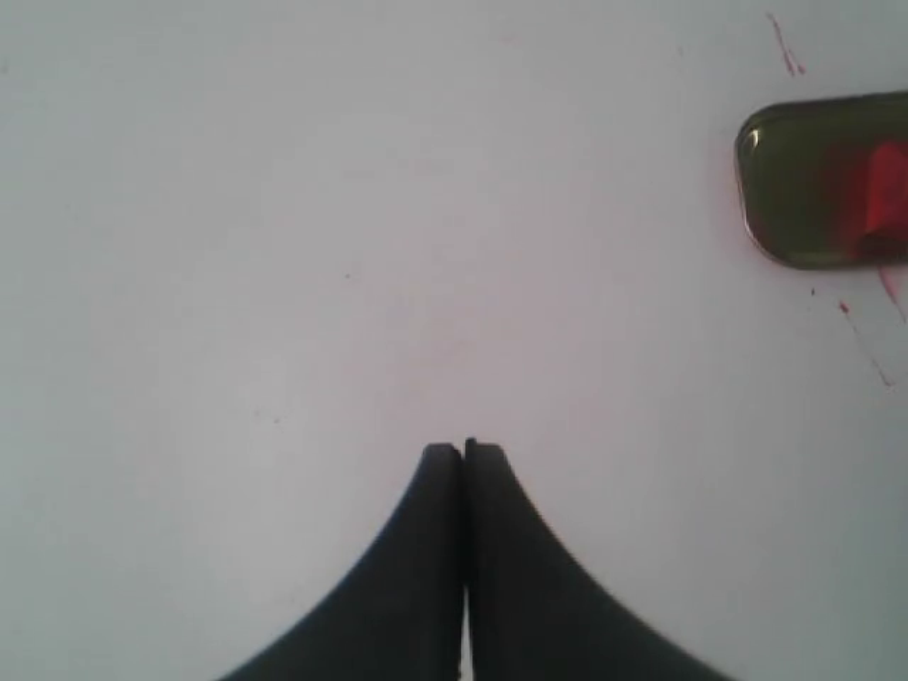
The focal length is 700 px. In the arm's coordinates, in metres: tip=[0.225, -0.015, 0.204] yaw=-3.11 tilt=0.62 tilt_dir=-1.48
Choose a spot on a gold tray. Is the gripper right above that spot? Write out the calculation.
Gold tray: at (802, 176)
Spot straight below the gripper: (474, 494)
Gap right in the image ≈ 0.158 m
Gap up in the image ≈ 0.149 m
Image right, in the arm's axes = (cos(yaw), sin(yaw)) = (cos(-3.11), sin(-3.11)) = (-1.000, -0.032)
Image up, in the arm's axes = (-sin(yaw), cos(yaw)) = (0.032, -1.000)
Move = gap right × image right + gap up × image up = 0.158 × (-1.000, -0.032) + 0.149 × (0.032, -1.000) = (-0.153, -0.154) m
Target = tip + move = (0.225, -0.015) + (-0.153, -0.154) = (0.072, -0.169) m
Length of the move = √((-0.153)² + (-0.154)²) = 0.217 m
Lined up (within 0.02 m)? 0.217 ≥ 0.02, so no
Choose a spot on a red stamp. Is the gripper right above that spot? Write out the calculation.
Red stamp: at (887, 192)
Spot straight below the gripper: (474, 494)
Gap right in the image ≈ 0.196 m
Gap up in the image ≈ 0.140 m
Image right, in the arm's axes = (cos(yaw), sin(yaw)) = (cos(-3.11), sin(-3.11)) = (-1.000, -0.032)
Image up, in the arm's axes = (-sin(yaw), cos(yaw)) = (0.032, -1.000)
Move = gap right × image right + gap up × image up = 0.196 × (-1.000, -0.032) + 0.140 × (0.032, -1.000) = (-0.192, -0.146) m
Target = tip + move = (0.225, -0.015) + (-0.192, -0.146) = (0.033, -0.161) m
Length of the move = √((-0.192)² + (-0.146)²) = 0.241 m
Lined up (within 0.02 m)? 0.241 ≥ 0.02, so no
